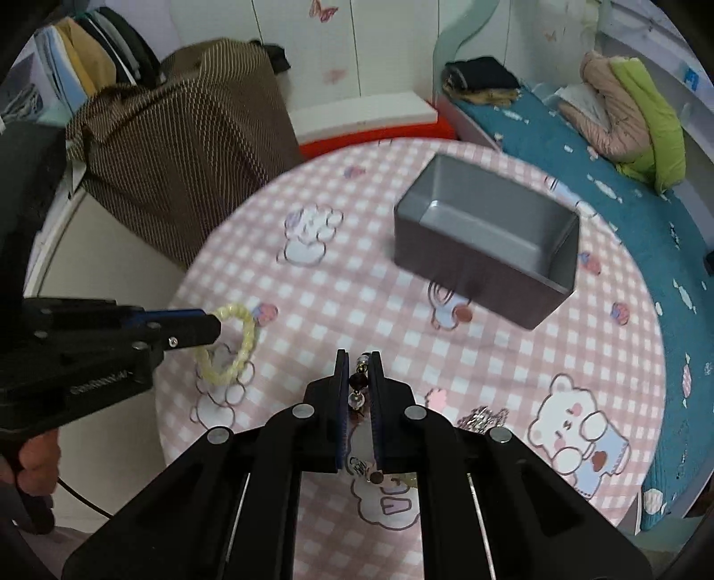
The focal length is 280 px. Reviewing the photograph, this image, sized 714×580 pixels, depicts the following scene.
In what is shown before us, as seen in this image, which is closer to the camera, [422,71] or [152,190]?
[152,190]

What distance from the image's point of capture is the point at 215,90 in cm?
42.6

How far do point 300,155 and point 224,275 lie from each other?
841 mm

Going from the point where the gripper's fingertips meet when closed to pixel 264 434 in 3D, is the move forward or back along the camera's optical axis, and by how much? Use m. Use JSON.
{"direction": "back", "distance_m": 0.067}

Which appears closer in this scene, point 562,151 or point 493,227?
point 493,227

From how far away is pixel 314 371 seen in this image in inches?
8.33

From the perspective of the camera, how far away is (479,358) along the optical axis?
0.654ft

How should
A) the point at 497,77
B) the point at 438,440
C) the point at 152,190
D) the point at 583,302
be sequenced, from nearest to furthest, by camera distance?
the point at 438,440
the point at 583,302
the point at 152,190
the point at 497,77

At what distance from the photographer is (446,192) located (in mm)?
257

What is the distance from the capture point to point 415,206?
0.761 ft

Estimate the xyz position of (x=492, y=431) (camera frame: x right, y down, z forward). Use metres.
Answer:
(0.037, 0.038, 0.061)

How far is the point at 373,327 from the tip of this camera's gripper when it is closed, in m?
0.096

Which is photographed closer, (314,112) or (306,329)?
(306,329)

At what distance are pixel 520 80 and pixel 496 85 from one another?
1.594 ft

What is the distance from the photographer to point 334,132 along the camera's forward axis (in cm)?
97.2

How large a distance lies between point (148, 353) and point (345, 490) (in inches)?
6.43

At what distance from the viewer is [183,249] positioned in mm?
781

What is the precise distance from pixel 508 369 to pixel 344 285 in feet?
0.521

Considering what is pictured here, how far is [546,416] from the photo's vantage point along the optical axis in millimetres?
166

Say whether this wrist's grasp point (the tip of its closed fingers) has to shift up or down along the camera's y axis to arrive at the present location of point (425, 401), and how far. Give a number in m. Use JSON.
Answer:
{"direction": "down", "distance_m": 0.046}

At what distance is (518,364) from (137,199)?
35.42 inches

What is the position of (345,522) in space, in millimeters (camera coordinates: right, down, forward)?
(-8, 172, 150)

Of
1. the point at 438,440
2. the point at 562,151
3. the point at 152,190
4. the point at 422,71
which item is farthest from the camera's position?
the point at 422,71

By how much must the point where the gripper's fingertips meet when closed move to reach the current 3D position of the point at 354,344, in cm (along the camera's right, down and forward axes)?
(-0.3, 0.7, 9.0)

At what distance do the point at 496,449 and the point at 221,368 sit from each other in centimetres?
23.0

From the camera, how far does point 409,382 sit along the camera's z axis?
0.652 ft

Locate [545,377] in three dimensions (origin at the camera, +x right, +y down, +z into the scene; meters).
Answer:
(0.156, 0.072, 0.181)
